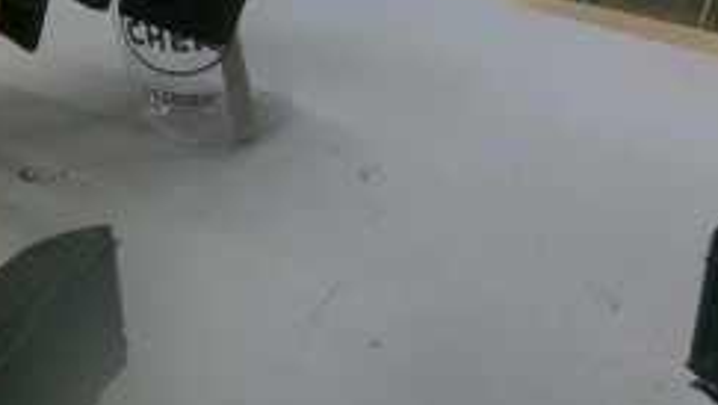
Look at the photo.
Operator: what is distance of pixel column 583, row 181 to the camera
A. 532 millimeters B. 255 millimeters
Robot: B.
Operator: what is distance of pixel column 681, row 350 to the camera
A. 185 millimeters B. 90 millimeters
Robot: A.
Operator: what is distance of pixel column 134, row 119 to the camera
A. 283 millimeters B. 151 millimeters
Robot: A.
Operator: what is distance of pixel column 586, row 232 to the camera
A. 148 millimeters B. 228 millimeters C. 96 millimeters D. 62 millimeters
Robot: B.
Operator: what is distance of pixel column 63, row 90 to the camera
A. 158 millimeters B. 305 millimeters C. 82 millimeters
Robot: B.
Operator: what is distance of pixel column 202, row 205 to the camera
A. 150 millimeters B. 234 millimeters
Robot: B.
